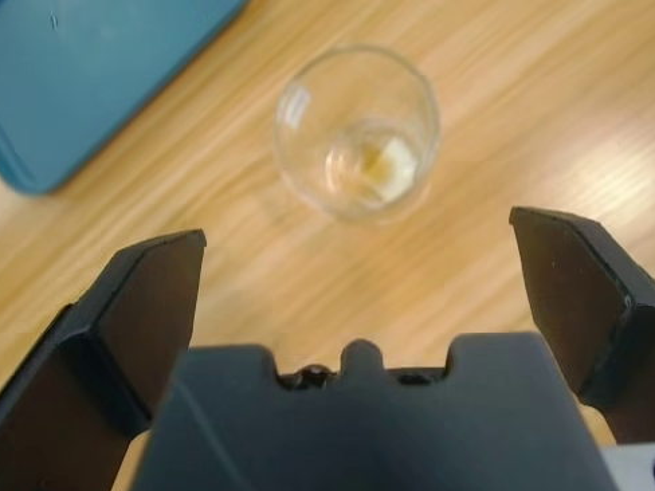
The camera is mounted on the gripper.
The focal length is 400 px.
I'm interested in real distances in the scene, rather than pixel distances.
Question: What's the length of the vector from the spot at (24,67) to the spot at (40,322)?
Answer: approx. 190 millimetres

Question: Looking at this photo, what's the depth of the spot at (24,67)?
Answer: approx. 317 millimetres

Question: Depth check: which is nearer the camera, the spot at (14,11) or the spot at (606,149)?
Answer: the spot at (606,149)

